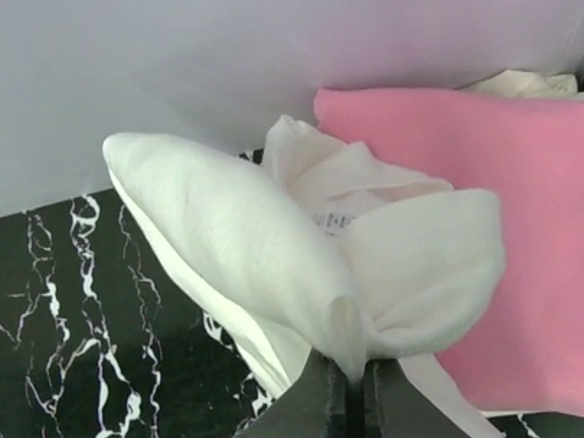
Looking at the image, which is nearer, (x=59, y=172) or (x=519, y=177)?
(x=519, y=177)

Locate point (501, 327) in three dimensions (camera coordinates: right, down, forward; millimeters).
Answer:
(132, 68, 339)

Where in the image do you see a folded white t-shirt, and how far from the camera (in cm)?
(313, 258), 12.8 cm

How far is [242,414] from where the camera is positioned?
429mm

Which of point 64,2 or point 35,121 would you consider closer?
point 64,2

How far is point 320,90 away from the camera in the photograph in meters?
0.399

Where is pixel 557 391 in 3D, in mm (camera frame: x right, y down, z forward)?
(163, 106, 323)

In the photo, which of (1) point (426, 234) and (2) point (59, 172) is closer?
(1) point (426, 234)

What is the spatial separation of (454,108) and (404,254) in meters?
0.267

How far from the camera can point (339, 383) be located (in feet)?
0.336

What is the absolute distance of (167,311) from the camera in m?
0.466

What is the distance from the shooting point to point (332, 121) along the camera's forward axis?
1.288 ft

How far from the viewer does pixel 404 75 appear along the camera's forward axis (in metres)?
0.399

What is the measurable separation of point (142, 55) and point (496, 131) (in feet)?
0.741

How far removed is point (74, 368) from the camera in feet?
1.554

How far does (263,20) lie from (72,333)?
30.6cm

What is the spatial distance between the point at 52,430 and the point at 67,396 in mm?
28

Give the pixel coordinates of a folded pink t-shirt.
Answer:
(537, 244)

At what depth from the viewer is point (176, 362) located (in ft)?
1.487
